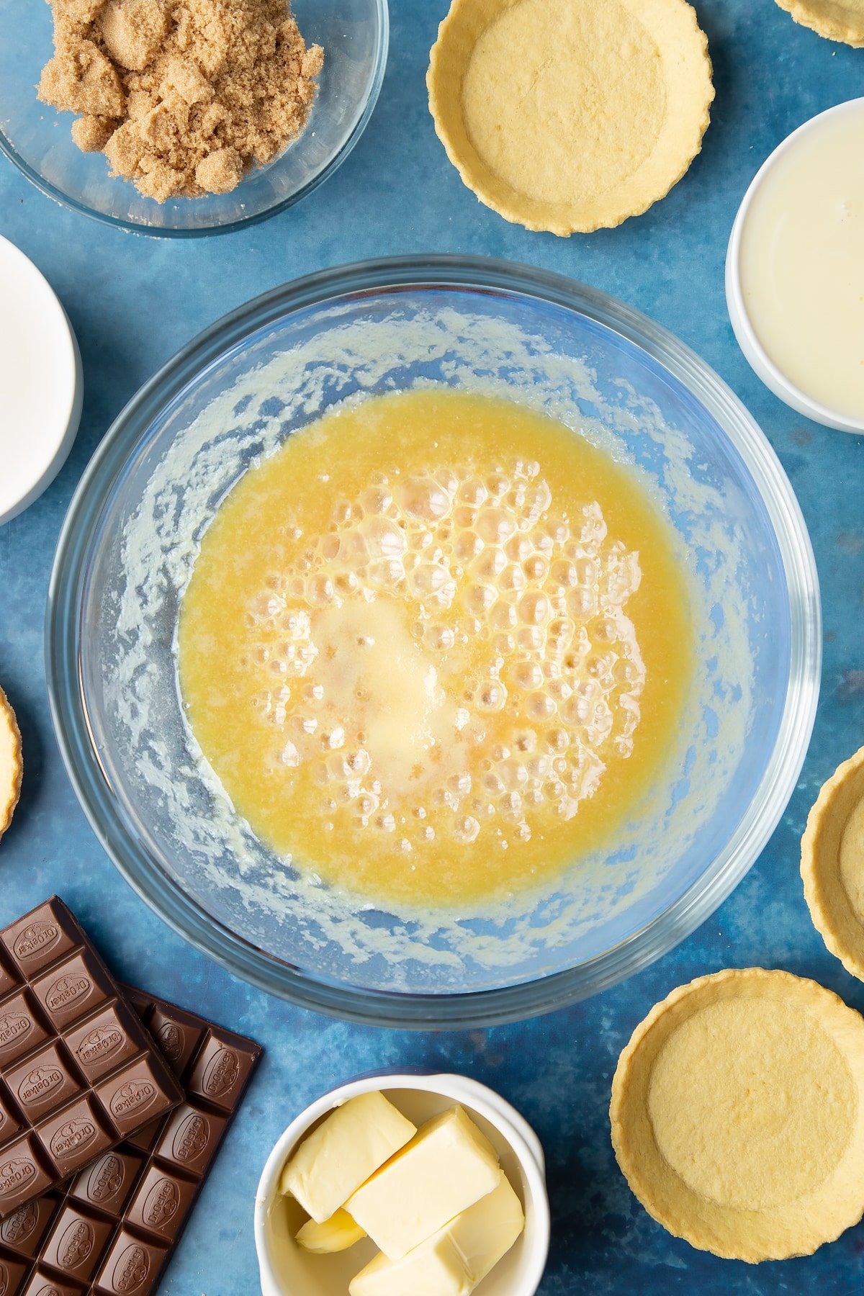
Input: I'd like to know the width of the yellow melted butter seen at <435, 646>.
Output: roughly 0.158 meters
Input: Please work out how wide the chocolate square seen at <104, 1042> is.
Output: roughly 0.021 meters
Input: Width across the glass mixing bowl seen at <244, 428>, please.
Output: roughly 0.229 meters
